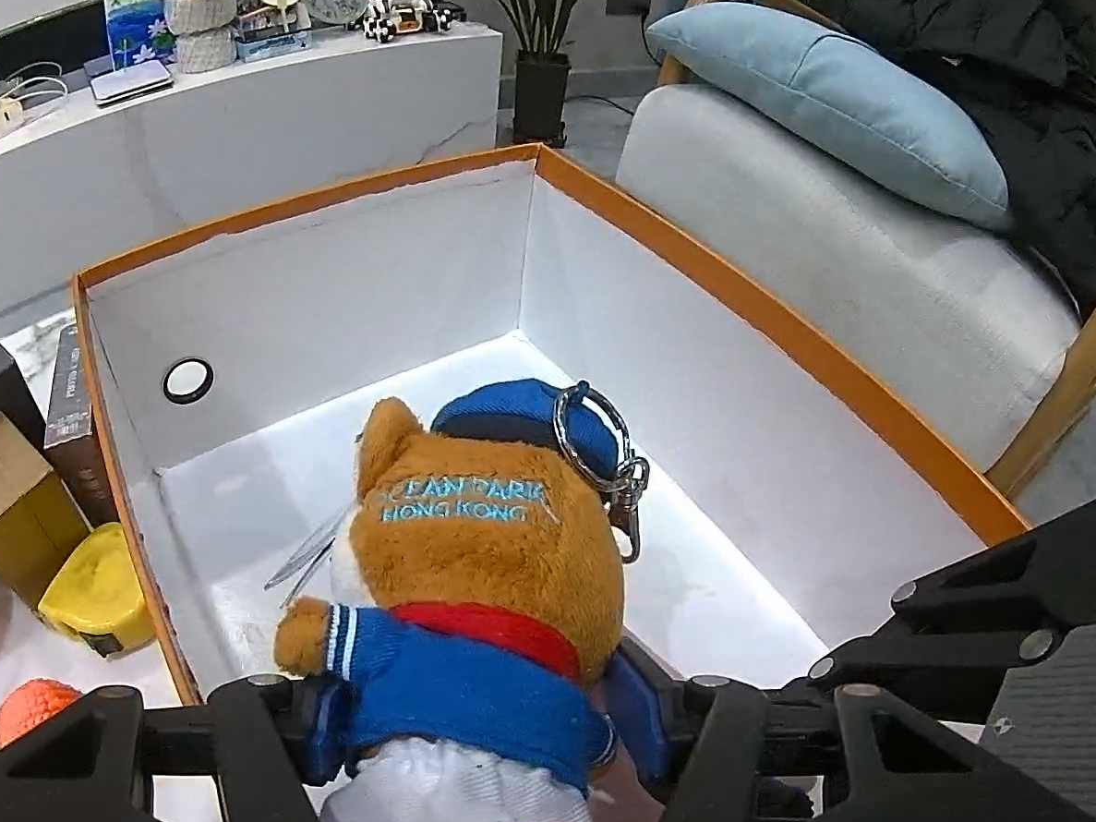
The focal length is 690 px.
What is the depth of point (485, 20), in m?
1.293
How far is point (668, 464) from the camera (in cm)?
30.0
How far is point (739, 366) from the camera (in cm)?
23.7
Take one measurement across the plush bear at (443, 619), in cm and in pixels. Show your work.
True span: about 6.4 cm
Edges: (276, 636), (622, 602)
Span in the image = sqrt((622 - 276)^2 + (636 - 602)^2) = 348 px
